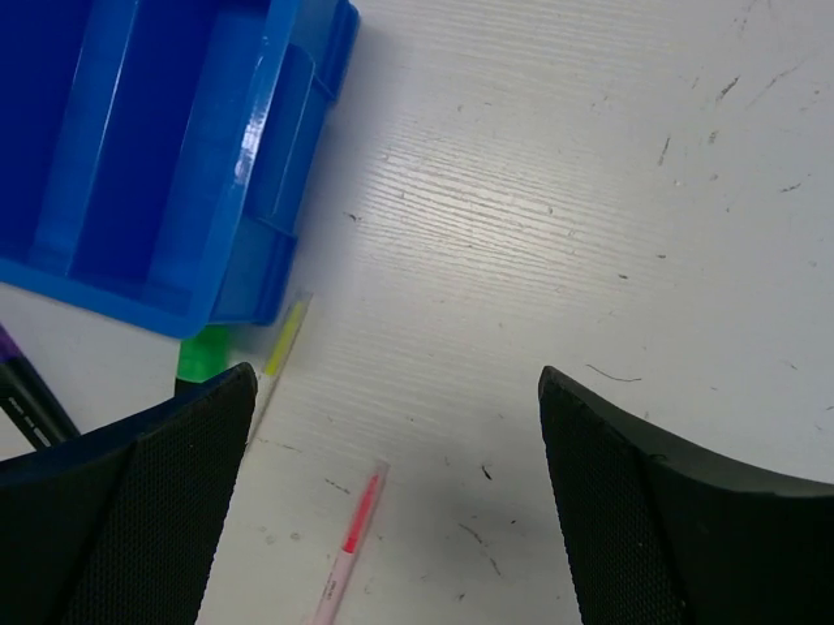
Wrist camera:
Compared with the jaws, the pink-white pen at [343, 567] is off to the left.
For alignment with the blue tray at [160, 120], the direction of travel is left.
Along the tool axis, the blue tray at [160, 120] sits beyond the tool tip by eighteen centimetres.
